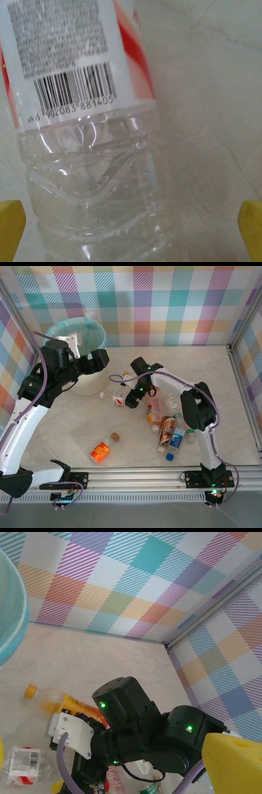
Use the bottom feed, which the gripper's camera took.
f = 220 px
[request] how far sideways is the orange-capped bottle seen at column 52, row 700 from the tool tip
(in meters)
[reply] 0.107 m to the left
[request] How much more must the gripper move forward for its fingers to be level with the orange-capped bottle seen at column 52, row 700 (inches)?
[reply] approx. 12.7 in
